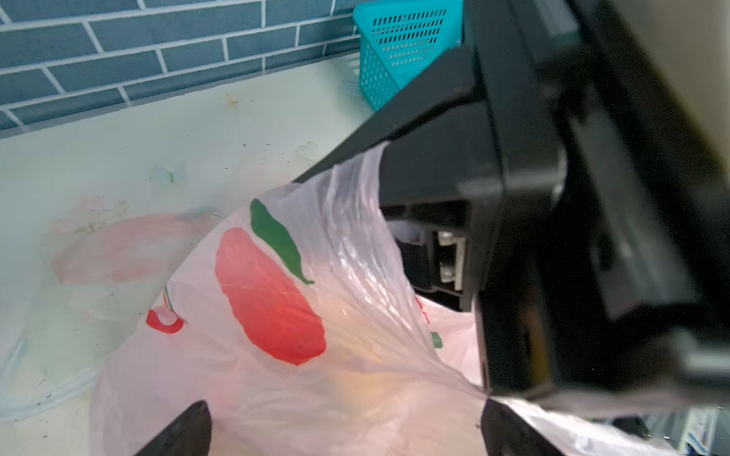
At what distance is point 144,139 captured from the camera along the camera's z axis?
0.36 meters

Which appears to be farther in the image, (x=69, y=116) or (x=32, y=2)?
(x=69, y=116)

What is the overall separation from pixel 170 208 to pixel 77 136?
148mm

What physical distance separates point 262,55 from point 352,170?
1.670ft

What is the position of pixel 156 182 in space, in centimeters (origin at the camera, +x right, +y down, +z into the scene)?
(-27.7, -5.6, 34.8)

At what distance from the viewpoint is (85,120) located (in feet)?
1.14

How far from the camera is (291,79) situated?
48.3 centimetres

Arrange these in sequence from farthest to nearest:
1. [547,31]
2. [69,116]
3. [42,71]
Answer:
[69,116]
[42,71]
[547,31]

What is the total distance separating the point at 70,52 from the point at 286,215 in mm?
446

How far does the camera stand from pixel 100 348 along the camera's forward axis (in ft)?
0.87

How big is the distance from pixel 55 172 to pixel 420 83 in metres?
0.46

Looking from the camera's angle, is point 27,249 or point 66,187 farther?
point 66,187

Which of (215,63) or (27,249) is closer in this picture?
(27,249)

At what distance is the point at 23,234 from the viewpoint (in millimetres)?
281

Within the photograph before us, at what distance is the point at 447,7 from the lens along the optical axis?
537mm

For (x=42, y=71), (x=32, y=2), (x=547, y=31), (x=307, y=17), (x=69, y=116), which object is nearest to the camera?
(x=547, y=31)

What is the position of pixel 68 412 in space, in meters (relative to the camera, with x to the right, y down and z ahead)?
(-0.299, 0.172, 0.238)

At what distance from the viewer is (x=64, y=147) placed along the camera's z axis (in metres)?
0.33

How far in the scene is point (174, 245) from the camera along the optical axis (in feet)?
1.07

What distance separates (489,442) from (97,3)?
1.616 feet

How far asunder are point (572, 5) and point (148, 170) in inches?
17.22

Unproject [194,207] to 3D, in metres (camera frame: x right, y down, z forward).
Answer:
(-0.228, -0.024, 0.351)

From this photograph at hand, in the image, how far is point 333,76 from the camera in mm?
517
